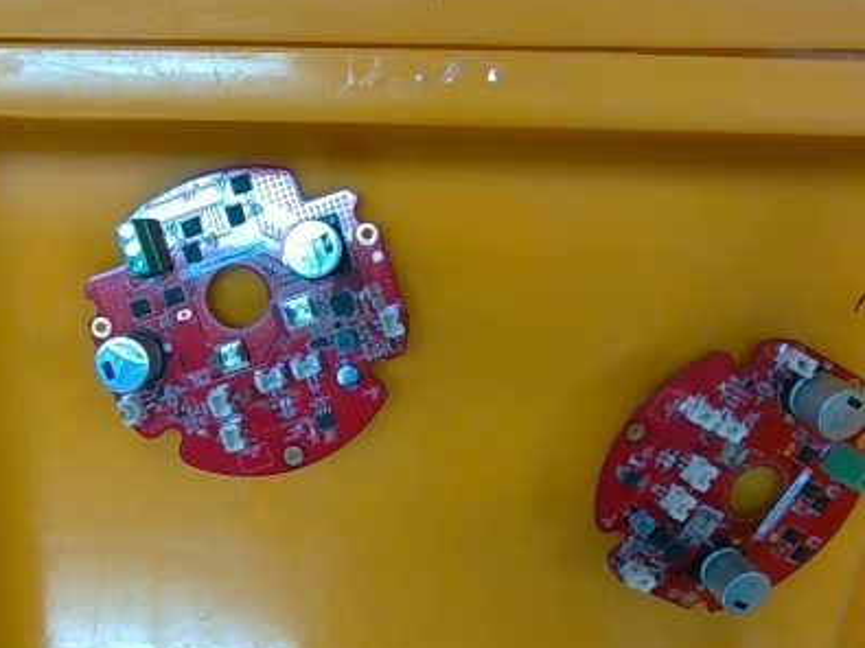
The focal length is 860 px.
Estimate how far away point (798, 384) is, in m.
0.25
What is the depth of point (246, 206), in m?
0.25
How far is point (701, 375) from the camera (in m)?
0.25
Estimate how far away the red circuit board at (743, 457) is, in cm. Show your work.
True size ≈ 9.1 cm
Opposite edges: (663, 598), (806, 349)
Apparent size = √((806 - 663)² + (598 - 349)²) = 287 px
Distance = focal length · true size / apparent size = 860 · 9.1 / 287 = 27.3 cm
